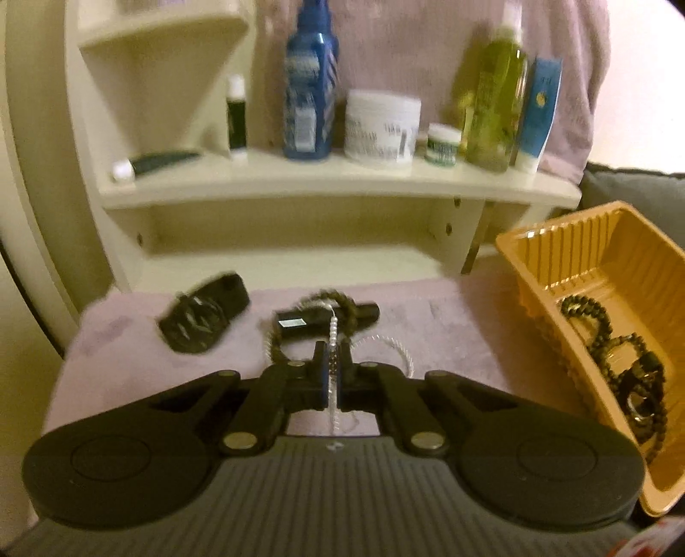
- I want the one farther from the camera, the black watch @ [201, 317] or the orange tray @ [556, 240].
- Probably the orange tray.
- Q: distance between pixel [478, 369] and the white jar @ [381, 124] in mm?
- The distance is about 203 mm.
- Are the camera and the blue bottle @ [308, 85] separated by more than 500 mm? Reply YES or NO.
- NO
